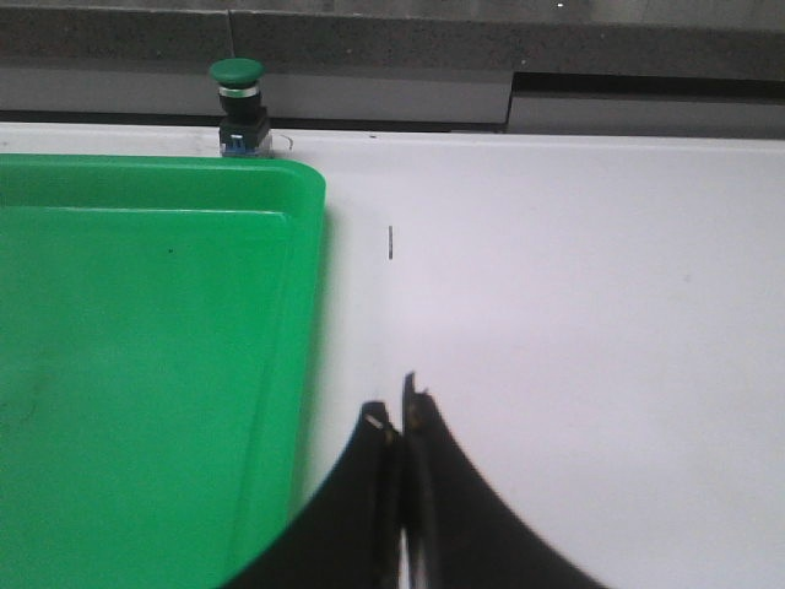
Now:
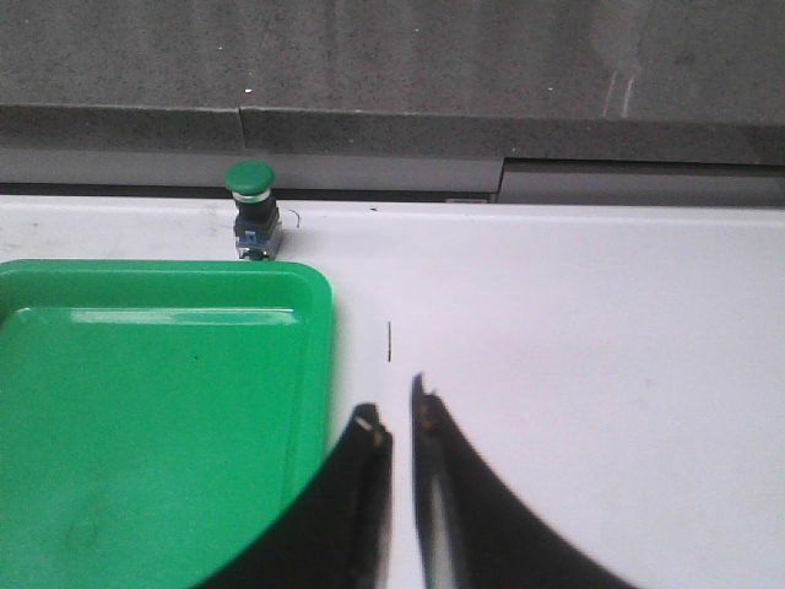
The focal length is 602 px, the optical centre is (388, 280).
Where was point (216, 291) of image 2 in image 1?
[195, 188]
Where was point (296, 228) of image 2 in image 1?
[288, 150]
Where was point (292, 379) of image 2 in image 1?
[278, 272]
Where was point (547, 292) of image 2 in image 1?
[565, 204]
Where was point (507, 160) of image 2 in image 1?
[516, 78]
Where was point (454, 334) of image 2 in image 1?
[463, 237]
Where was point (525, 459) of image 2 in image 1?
[550, 346]
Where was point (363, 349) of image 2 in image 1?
[360, 248]
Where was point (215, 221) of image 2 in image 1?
[200, 143]
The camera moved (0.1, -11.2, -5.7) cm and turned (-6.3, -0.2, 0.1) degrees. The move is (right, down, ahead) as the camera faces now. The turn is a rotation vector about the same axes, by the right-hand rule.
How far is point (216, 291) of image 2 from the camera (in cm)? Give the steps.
Same point in image 1: (195, 188)
Lens distortion: small
Corrected for the turn = (195, 188) rotated by (6.3, 0.2, -0.1) degrees = (193, 119)
Disparity in y = 119 - 291 = -172 px
Pixels from centre = 119 - 280 = -161 px
Depth = (focal length * move down - pixels from centre * move ahead) / disparity = (602 * (-11.2) - (-161) * (-5.7)) / (-172) = (-6742.4 - 917.7) / (-172) = -7660.1 / (-172) = 44.5 cm
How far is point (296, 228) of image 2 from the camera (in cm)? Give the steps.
Same point in image 1: (288, 150)
Lens distortion: small
Corrected for the turn = (288, 150) rotated by (6.3, 0.2, -0.1) degrees = (287, 79)
Disparity in y = 79 - 228 = -149 px
Pixels from centre = 79 - 280 = -201 px
Depth = (focal length * move down - pixels from centre * move ahead) / disparity = (602 * (-11.2) - (-201) * (-5.7)) / (-149) = (-6742.4 - 1145.7) / (-149) = -7888.1 / (-149) = 52.9 cm
